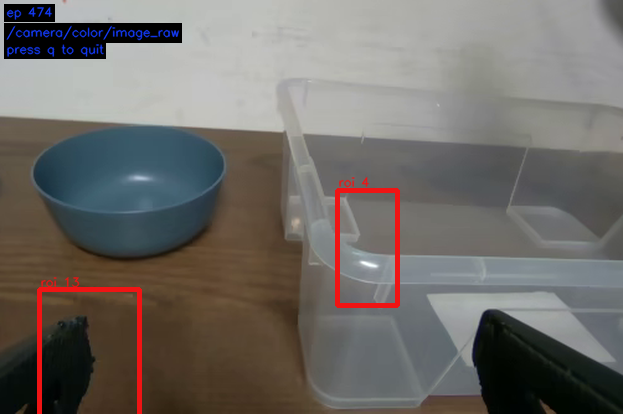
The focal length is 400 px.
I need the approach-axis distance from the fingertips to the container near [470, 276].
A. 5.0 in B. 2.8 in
B.
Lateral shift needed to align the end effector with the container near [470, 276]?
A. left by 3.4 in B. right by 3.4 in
B.
